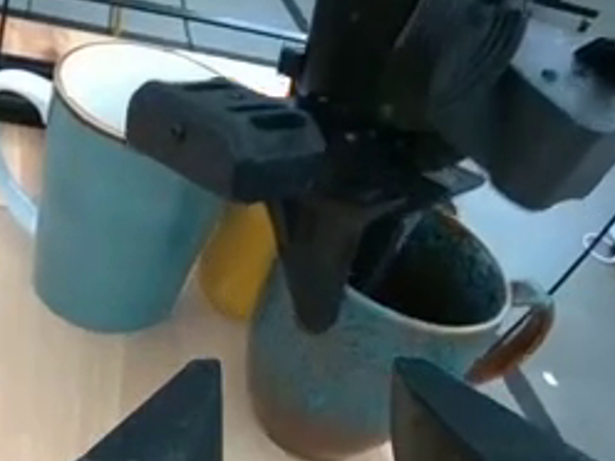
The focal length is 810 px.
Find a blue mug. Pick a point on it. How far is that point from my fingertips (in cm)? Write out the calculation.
Where the fingertips would meet: at (316, 386), depth ~ 10.9 cm
Blue mug: at (122, 221), depth ~ 35.9 cm
Forward = object depth - fingertip depth = 35.9 - 10.9 = 25.0 cm
Right of the fingertips ~ -6.2 cm
Down from the fingertips ~ -3.1 cm
Straight-line distance = sqrt(forward**2 + right**2 + down**2) = sqrt(25.0**2 + (-6.2)**2 + (-3.1)**2) = 25.9 cm
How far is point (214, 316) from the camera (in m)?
0.443
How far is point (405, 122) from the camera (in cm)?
25.6
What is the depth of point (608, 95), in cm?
24.9
